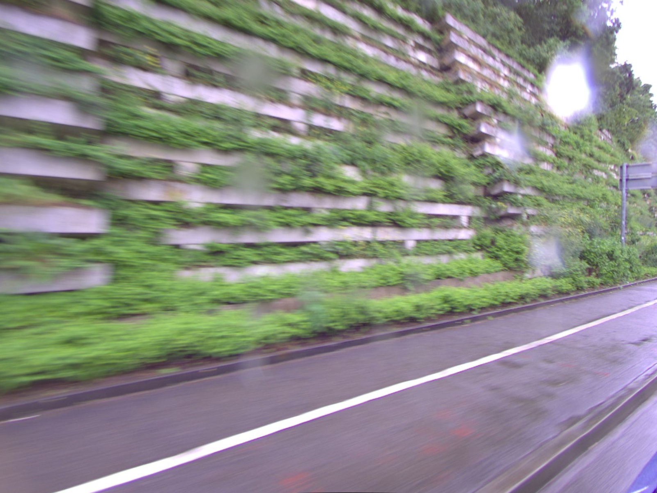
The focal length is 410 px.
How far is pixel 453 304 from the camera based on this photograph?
6.95 m

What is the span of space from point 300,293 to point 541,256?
786 cm

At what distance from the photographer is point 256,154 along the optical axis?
676cm

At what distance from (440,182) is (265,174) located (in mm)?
5098

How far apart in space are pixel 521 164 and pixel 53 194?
11.6 meters

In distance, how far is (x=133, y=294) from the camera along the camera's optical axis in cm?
462

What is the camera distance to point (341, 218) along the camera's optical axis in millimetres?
7889

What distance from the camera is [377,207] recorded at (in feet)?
27.2

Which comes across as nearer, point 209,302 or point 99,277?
point 99,277

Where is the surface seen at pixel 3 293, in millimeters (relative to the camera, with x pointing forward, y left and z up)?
(4109, 3135, -439)

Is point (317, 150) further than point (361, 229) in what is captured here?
No

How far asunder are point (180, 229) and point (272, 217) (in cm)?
148

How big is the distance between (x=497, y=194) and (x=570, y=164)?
20.9 ft

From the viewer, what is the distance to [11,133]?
457cm

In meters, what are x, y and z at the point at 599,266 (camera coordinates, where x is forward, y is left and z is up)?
(12.76, -8.75, -0.63)

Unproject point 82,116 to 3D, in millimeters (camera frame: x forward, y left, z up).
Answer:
(4831, 2830, 1438)

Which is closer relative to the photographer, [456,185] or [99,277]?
[99,277]

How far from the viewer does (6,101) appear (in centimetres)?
444

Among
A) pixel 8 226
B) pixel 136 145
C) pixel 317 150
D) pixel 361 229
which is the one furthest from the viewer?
pixel 361 229

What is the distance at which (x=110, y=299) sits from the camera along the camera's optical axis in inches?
178

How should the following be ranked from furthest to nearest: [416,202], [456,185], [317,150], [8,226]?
[456,185], [416,202], [317,150], [8,226]

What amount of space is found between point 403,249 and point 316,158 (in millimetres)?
2682

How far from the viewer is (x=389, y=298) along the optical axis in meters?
7.11
